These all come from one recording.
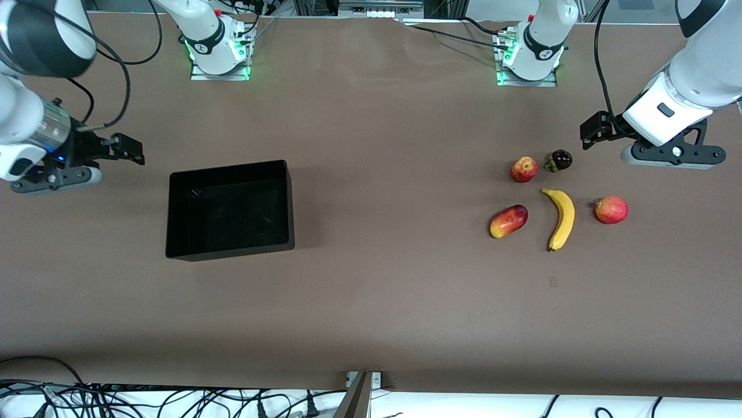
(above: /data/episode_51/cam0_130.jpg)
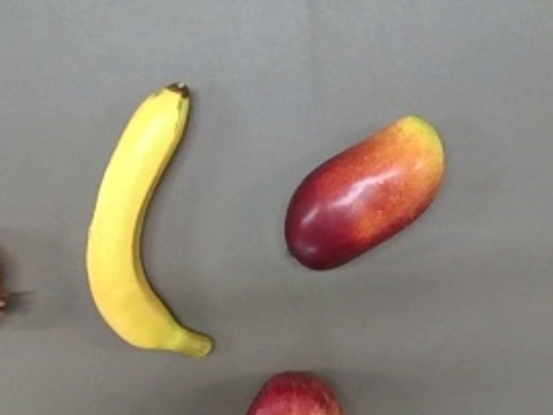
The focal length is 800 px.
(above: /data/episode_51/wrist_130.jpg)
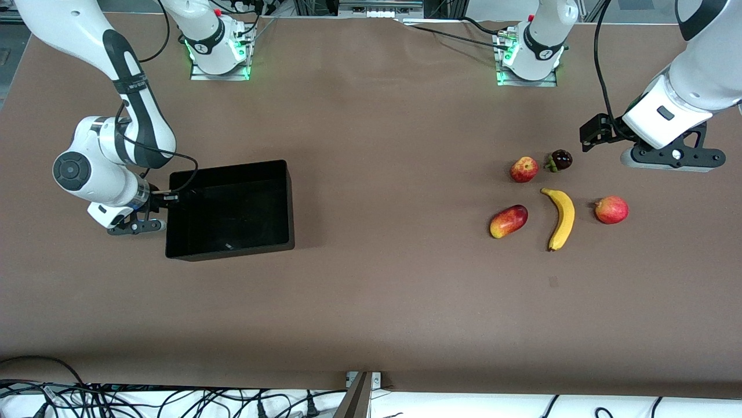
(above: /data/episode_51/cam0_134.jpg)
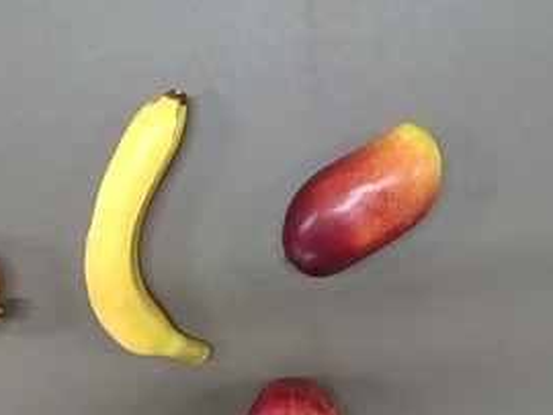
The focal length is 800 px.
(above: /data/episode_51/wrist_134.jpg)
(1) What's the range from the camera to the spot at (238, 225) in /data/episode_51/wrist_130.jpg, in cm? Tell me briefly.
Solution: Somewhere near 56.9cm.
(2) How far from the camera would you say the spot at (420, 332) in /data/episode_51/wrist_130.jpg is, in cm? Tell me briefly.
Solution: Looks like 57.5cm.
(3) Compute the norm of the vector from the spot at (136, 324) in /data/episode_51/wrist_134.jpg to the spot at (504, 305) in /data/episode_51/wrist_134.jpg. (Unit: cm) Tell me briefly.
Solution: The distance is about 26.2cm.
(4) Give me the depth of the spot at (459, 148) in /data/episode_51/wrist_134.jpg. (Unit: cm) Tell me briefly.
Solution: Roughly 55.6cm.
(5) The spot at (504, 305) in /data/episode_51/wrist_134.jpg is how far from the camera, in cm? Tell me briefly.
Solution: Estimated at 56.9cm.
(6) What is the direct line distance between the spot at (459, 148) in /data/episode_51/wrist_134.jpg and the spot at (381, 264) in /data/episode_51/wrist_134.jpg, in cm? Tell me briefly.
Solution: About 9.7cm.
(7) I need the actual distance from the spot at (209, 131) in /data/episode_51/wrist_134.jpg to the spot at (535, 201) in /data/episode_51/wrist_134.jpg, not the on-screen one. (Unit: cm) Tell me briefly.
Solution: My estimate is 23.2cm.
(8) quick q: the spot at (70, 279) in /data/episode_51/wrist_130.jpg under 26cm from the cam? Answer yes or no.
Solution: no
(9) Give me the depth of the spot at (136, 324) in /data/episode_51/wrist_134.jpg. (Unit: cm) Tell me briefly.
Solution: Around 54.7cm.
